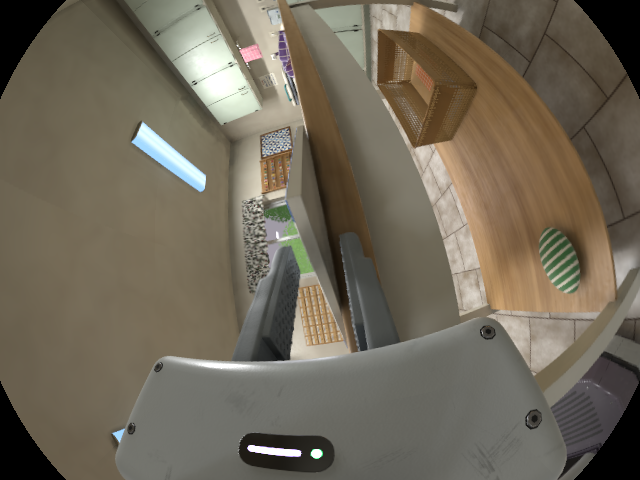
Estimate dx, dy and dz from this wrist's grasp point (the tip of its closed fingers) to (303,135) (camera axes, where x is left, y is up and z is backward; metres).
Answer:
(0.014, 0.092, -0.018)

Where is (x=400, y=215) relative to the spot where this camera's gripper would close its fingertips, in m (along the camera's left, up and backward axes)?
(-0.087, 0.030, -0.068)

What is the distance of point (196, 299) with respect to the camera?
1939mm

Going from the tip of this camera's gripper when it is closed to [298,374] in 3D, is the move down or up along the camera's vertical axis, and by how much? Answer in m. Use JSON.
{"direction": "down", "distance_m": 0.027}

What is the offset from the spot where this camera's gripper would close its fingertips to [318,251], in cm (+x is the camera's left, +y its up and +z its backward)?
(0.0, -0.3, 3.6)

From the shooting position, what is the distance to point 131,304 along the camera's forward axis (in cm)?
111.1

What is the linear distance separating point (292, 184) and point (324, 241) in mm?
55

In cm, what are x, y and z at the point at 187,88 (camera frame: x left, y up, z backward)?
(191.1, 218.5, -205.3)

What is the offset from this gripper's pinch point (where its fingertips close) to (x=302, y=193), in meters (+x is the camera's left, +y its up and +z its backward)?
(0.007, 0.023, 0.057)

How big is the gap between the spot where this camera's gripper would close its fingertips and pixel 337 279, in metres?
0.035

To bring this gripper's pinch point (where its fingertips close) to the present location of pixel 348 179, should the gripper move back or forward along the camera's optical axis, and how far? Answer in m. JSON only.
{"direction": "forward", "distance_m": 0.033}

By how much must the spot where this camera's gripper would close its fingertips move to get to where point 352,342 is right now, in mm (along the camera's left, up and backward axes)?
(-25, -75, -1)

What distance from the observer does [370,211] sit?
22.1cm

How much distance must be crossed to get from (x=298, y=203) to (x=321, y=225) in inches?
2.21

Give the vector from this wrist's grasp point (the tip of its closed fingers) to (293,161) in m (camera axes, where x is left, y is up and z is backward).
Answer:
(0.015, 0.050, 0.027)

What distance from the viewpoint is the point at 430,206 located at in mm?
211

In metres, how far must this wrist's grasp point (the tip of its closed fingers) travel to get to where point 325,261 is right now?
0.027

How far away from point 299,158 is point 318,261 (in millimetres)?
62

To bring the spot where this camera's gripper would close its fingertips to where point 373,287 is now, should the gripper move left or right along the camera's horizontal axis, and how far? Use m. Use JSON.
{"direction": "right", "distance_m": 0.021}

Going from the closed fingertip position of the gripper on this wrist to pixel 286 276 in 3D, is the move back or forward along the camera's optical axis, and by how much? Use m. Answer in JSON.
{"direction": "back", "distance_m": 0.039}
